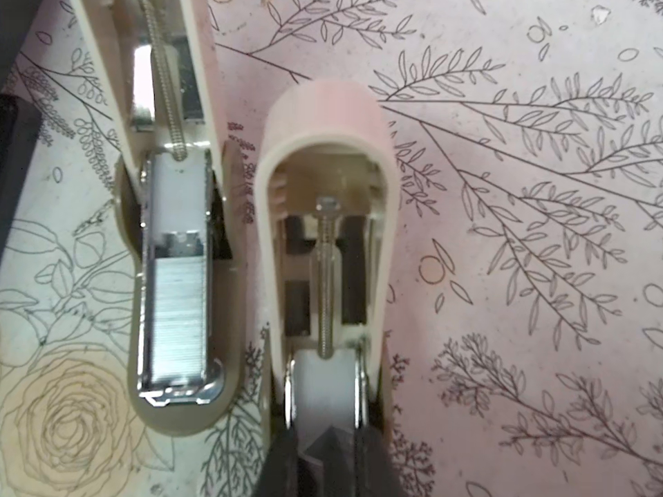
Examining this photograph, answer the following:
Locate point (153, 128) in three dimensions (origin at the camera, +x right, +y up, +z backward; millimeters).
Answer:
(-41, 26, -104)

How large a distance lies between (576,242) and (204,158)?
0.105 meters

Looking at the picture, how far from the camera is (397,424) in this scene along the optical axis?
123 millimetres

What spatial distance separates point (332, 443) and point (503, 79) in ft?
0.367

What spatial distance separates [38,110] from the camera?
0.136 meters

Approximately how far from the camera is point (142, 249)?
0.116 meters

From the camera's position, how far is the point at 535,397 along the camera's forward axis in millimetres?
126

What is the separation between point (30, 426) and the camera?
120 mm

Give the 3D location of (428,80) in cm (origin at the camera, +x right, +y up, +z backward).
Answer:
(3.1, 5.0, -14.3)

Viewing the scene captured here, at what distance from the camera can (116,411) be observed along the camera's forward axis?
12.2 cm

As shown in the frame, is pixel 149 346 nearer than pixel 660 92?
Yes

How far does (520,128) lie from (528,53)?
2.6cm

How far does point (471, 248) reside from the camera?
0.436 feet

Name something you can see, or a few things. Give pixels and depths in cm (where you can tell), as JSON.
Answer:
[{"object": "staples", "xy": [173, 306], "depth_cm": 11.0}, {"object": "beige stapler", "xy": [324, 113]}, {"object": "grey strip", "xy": [324, 386], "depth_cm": 9.9}]

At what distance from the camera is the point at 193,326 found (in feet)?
0.358

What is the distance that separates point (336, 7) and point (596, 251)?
0.106m
